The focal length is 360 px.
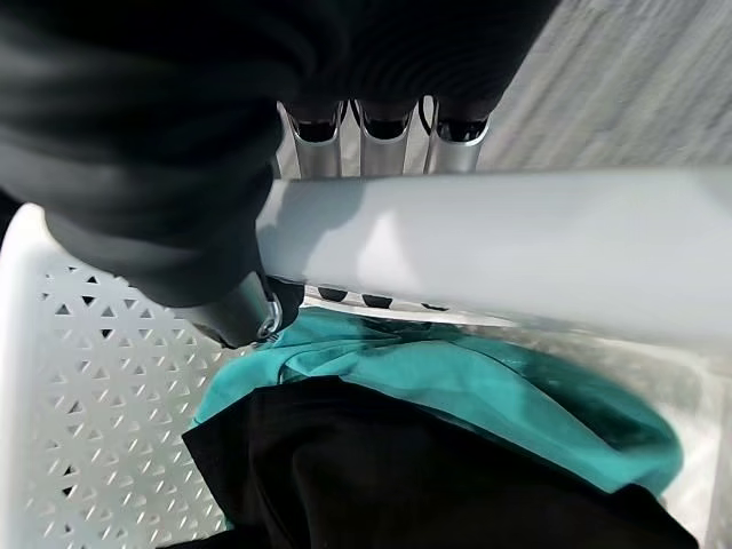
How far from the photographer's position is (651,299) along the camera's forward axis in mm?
64

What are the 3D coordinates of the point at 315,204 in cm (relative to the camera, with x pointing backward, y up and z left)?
(-8.3, 2.0, 0.8)

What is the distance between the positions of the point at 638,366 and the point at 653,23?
28.71 inches

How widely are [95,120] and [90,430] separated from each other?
162mm

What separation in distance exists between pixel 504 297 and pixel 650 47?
765 millimetres

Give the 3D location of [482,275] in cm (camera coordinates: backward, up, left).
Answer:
(-7.3, 0.4, -2.7)

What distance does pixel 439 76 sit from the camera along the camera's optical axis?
61 millimetres

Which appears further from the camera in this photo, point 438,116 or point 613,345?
point 613,345

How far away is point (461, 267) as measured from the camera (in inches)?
2.89

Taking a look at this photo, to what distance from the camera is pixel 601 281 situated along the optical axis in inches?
2.56

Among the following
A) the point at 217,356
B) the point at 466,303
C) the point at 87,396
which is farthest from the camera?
the point at 217,356

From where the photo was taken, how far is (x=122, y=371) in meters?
0.16

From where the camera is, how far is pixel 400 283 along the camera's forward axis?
3.24 inches

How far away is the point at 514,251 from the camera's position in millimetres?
68

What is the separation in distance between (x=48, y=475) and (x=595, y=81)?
815mm

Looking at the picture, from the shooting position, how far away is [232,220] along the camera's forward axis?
6.0 cm

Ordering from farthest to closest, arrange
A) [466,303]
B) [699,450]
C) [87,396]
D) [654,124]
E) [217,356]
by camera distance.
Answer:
[654,124] → [217,356] → [87,396] → [699,450] → [466,303]

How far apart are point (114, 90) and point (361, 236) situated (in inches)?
2.01

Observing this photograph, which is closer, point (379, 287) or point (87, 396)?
point (379, 287)

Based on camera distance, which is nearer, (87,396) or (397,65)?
(397,65)

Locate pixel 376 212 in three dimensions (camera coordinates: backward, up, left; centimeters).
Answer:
(-7.8, 1.8, -0.6)

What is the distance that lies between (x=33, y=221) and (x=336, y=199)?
11.4 centimetres

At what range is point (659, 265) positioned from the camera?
0.06m
